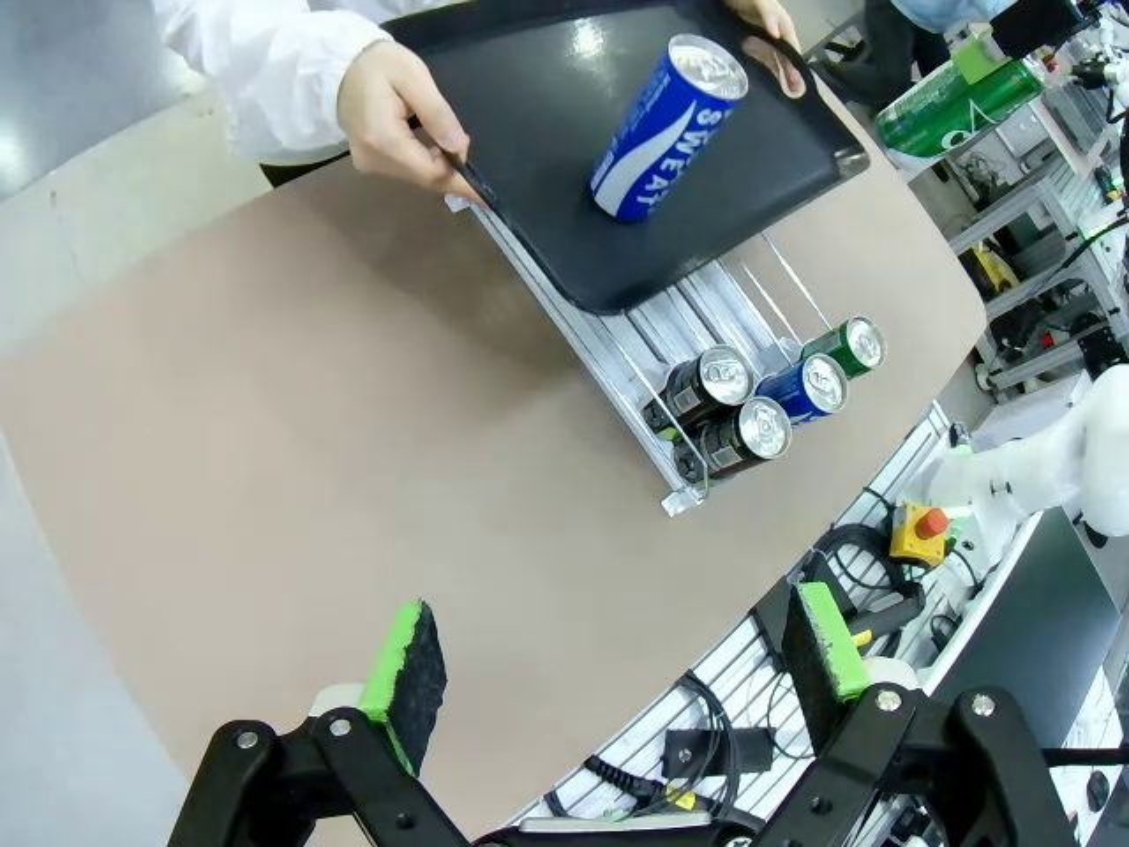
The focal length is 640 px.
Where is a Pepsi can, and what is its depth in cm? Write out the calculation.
Pixel: (808, 389)
Edges: (791, 365), (818, 417)
Size in pixels = √((818 - 791)² + (417 - 365)²) = 59 px
Physical size ≈ 5.0 cm
Distance = focal length · physical size / size in pixels = 640 · 5.0 / 59 = 54.2 cm
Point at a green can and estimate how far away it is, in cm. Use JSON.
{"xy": [856, 344], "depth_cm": 53.3}
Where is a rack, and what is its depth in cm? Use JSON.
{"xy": [628, 352], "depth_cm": 61.4}
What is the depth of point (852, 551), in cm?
83.5
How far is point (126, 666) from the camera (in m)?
0.408
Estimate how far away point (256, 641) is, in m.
0.451
